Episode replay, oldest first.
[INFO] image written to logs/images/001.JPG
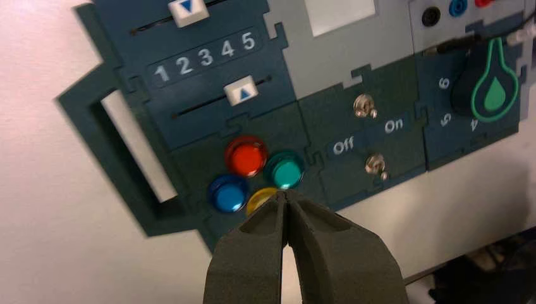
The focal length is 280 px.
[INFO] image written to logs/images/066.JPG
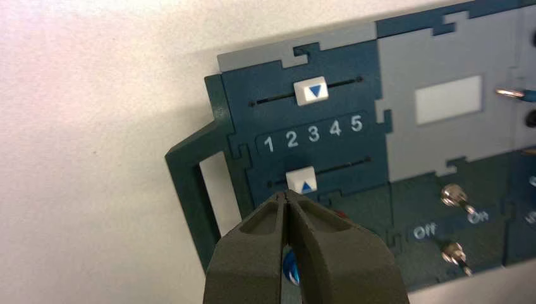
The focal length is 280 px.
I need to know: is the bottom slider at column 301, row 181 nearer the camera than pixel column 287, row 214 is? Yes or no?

no

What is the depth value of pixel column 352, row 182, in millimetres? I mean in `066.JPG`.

193 millimeters

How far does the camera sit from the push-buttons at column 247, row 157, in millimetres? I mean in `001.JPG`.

197 millimeters

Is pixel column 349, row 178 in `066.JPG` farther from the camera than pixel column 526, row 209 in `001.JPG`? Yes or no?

no

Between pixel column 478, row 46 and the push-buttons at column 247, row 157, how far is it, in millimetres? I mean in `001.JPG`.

196 millimeters

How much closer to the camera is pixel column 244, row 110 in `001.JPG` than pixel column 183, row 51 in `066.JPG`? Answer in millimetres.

40 millimeters

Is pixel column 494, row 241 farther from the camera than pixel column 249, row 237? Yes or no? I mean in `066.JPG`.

yes

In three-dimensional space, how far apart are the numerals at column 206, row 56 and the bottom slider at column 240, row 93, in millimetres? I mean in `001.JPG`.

33 millimeters

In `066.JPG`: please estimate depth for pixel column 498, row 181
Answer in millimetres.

210 millimeters

